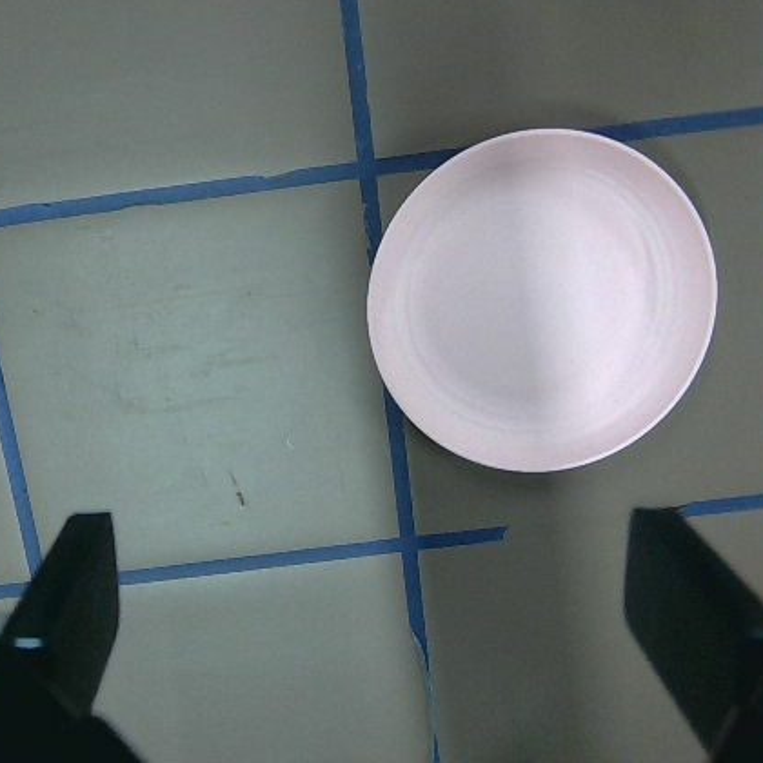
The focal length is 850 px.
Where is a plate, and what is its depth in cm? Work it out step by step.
Position in the image: (542, 295)
Edge pixels: (383, 379), (700, 221)
Apparent size = √((700 − 383)² + (379 − 221)²) = 354 px
True size ≈ 19.7 cm
Depth = focal length × true size ÷ apparent size = 850 × 19.7 ÷ 354 = 47.3 cm
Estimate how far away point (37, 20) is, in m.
0.479
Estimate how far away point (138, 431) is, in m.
0.530
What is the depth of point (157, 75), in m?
0.484
